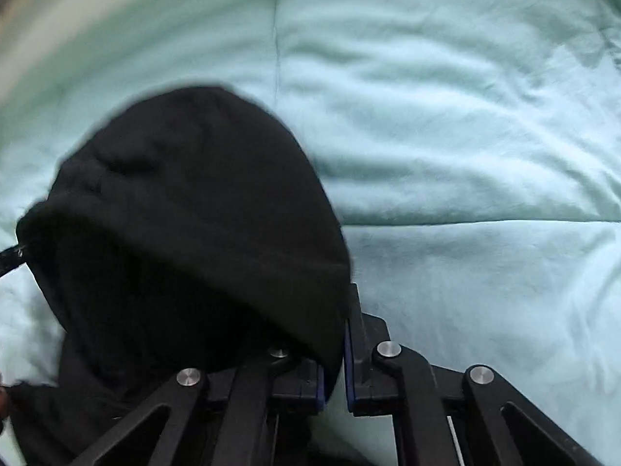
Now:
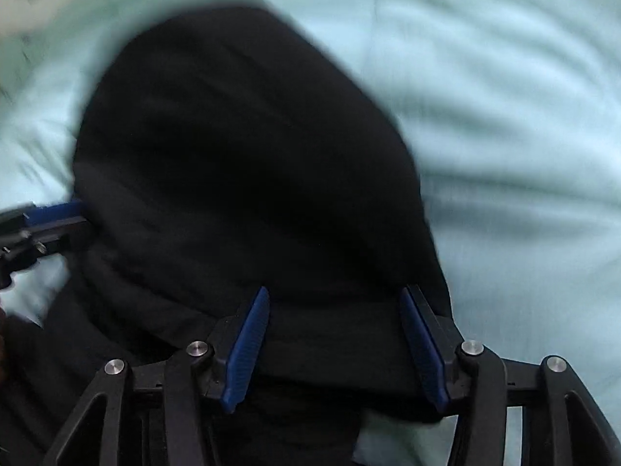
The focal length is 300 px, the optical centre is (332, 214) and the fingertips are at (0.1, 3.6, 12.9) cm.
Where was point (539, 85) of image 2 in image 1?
[428, 114]
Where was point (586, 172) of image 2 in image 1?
[483, 187]
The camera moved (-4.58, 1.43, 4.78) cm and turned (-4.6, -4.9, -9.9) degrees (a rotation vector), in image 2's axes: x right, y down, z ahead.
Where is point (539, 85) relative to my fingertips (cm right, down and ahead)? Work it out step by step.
Match in image 1: (428, 114)
Lens distortion: too large to triangulate
Depth ~ 18.6 cm
Right of the camera ~ 17.0 cm
Down from the camera ~ -10.6 cm
Offset = (right, down, depth) - fingertips = (17.0, -10.6, 18.6) - (0.1, 3.6, 12.9) = (16.9, -14.2, 5.7) cm
If I closed now, would that point be between the fingertips? no
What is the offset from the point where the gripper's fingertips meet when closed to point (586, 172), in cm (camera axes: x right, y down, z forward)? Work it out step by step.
Match in image 1: (483, 187)
Lens distortion: too large to triangulate
Depth ~ 15.9 cm
Right of the camera ~ 18.6 cm
Down from the camera ~ -3.1 cm
Offset = (right, down, depth) - fingertips = (18.6, -3.1, 15.9) - (0.1, 3.6, 12.9) = (18.5, -6.7, 3.0) cm
If I closed now, would that point be between the fingertips? no
